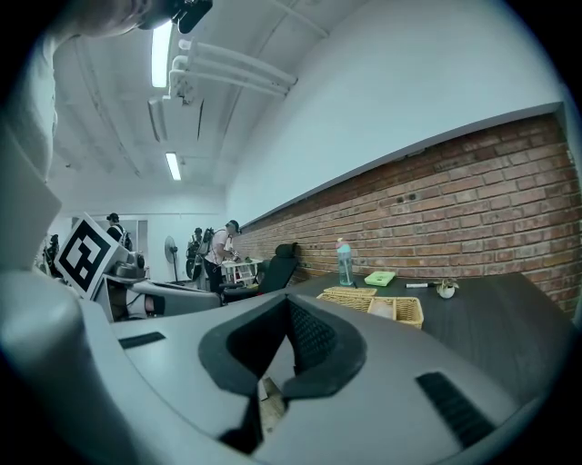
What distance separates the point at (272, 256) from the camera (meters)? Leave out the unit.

1.990

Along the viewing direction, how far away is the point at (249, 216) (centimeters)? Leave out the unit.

235.7

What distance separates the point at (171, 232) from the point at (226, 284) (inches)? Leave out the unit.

145.9

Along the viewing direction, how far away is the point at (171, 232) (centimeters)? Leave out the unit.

346.0

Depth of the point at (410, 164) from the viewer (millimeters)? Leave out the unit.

583

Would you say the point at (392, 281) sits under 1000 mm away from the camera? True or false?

true

